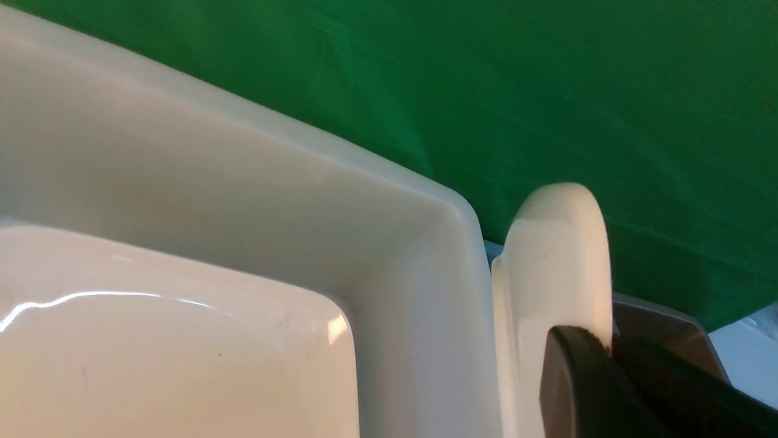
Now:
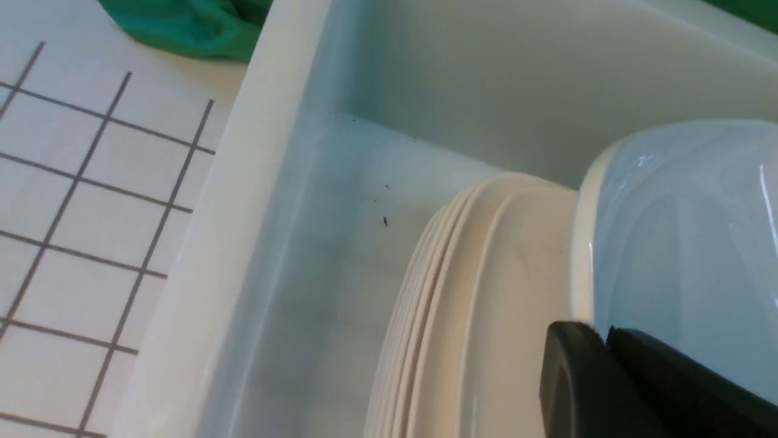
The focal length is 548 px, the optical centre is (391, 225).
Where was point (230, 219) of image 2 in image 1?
out of view
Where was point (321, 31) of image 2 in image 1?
out of view
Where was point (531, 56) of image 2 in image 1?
[99, 153]
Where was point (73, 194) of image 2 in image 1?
out of view
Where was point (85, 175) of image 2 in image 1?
out of view
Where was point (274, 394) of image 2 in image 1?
out of view
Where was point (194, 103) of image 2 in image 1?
out of view
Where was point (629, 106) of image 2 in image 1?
[205, 191]
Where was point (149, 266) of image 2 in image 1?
out of view
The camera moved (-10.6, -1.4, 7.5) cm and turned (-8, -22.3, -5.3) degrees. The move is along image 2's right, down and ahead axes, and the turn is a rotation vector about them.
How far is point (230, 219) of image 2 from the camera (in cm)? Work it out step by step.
Match in image 1: out of view, so can't triangulate
Estimated depth: about 16.5 cm
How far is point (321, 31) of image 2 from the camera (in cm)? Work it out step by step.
Match in image 1: out of view, so can't triangulate
Estimated depth: about 20.7 cm
